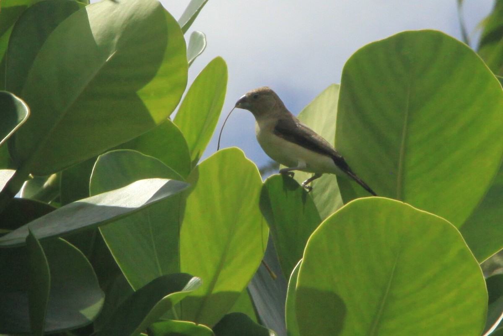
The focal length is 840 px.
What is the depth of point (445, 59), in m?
0.269
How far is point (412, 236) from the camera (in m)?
0.243
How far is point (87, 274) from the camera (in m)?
0.265
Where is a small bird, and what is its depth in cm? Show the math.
Pixel: (292, 139)
Opposite edges: (241, 96), (376, 195)
Span in pixels = sqrt((376 - 241)^2 + (195 - 96)^2) = 167 px
Physical span: about 9.8 cm
Distance from the camera = focal length * physical span / span in pixels = 840 * 9.8 / 167 = 49.3 cm
